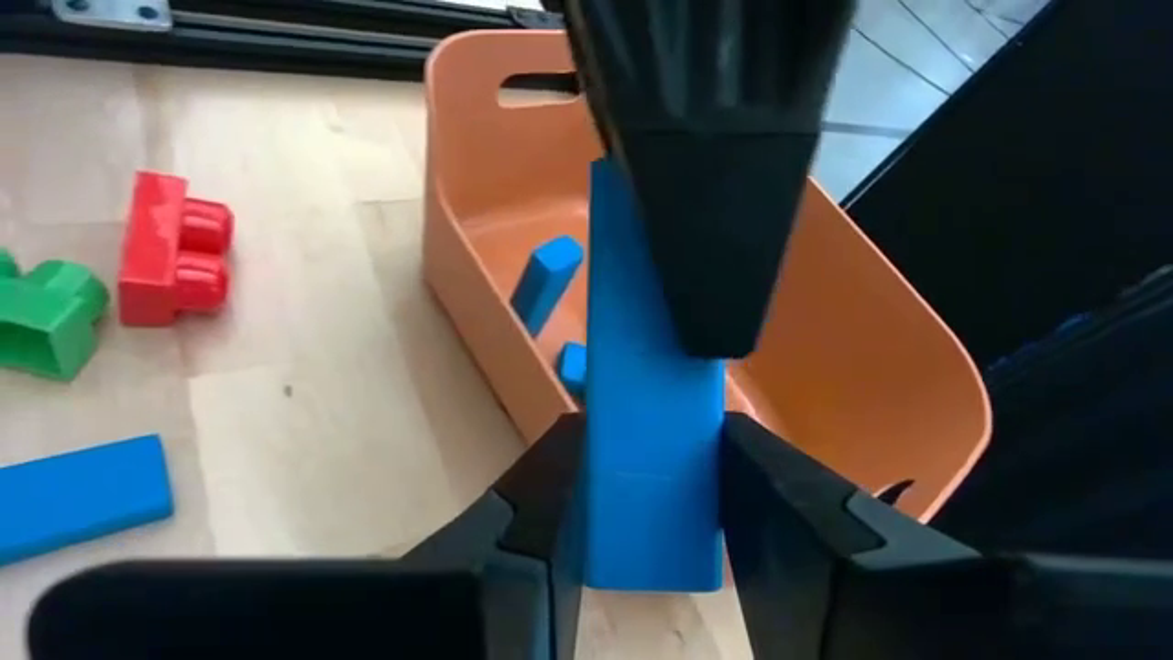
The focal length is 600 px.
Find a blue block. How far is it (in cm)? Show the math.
Position in the image: (83, 494)
Edge pixels: (68, 453), (89, 537)
Span in pixels = √((89 - 68)² + (537 - 453)²) = 87 px
True span ≈ 3.1 cm
Distance = focal length · true span / span in pixels = 600 · 3.1 / 87 = 21.4 cm
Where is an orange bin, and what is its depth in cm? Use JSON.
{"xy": [856, 378], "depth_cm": 32.5}
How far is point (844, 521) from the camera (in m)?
0.066
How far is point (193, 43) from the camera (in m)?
0.336
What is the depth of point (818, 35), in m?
0.078
